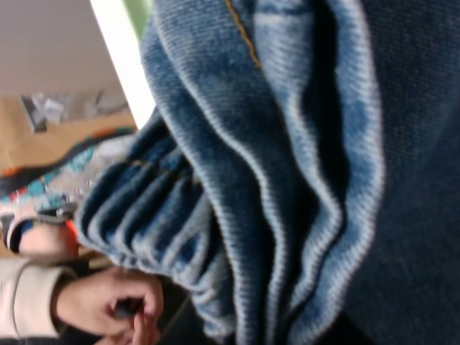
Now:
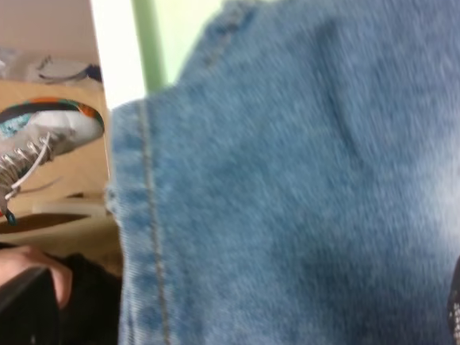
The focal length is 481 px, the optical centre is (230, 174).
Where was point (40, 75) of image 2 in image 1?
[98, 109]
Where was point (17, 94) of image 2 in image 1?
[83, 131]
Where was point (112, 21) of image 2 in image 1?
[127, 50]
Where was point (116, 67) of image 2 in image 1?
[141, 92]
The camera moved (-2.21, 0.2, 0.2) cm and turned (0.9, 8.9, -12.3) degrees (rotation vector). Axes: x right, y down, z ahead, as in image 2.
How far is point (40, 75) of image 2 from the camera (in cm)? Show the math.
In image 1: (98, 109)
Lens distortion: small
With the camera's turn undone = (98, 109) rotated by (-0.9, -8.9, 12.3) degrees = (32, 77)
Disparity in x = 32 - 40 = -8 px, too small to triangulate
Depth by eye ≈ 104.2 cm
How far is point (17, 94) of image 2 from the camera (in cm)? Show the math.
In image 1: (83, 131)
Lens distortion: small
With the camera's turn undone = (83, 131) rotated by (-0.9, -8.9, 12.3) degrees = (10, 96)
Disparity in x = 10 - 17 = -7 px, too small to triangulate
Depth by eye ≈ 126.0 cm
